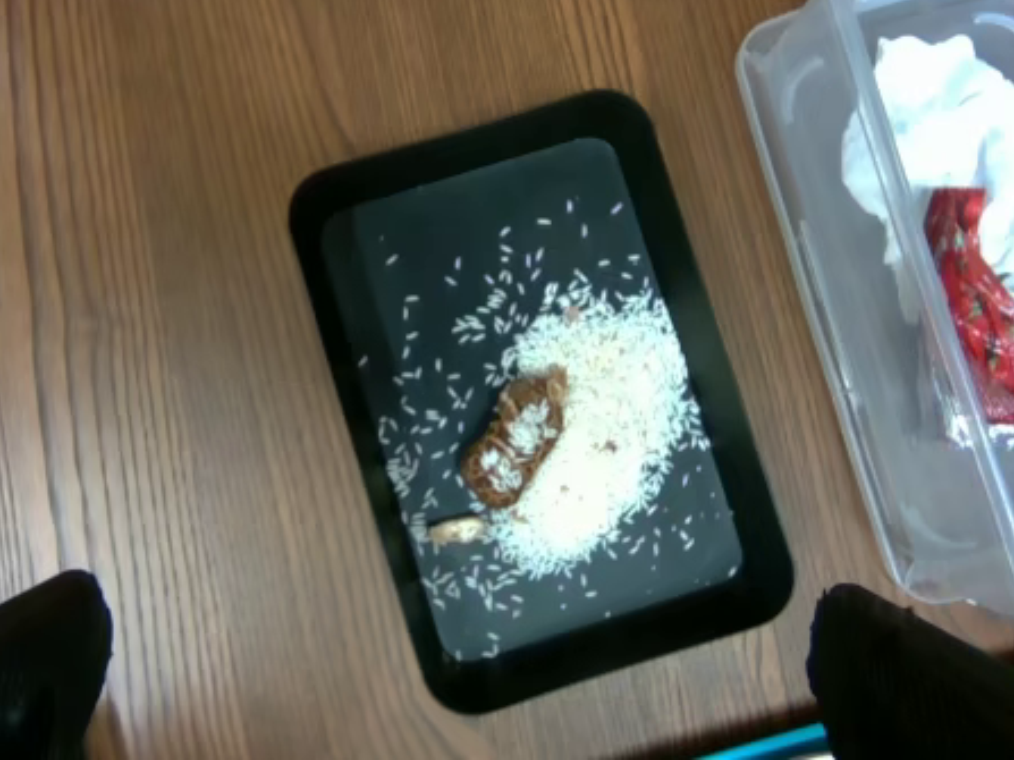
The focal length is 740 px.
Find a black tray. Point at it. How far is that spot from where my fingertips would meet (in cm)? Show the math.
Where the fingertips would meet: at (456, 615), depth ≈ 9.5 cm
Black tray: at (402, 212), depth ≈ 39.6 cm
Forward = object depth − fingertip depth = 39.6 − 9.5 = 30.1 cm
Right of the fingertips ≈ -3.2 cm
Down from the fingertips ≈ -11.0 cm
Total distance = √(forward² + right² + down²) = √(30.1² + (-3.2)² + (-11.0)²) = 32.2 cm
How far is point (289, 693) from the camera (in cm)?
38.4
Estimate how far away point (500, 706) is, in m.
0.369
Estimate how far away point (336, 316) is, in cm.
39.1
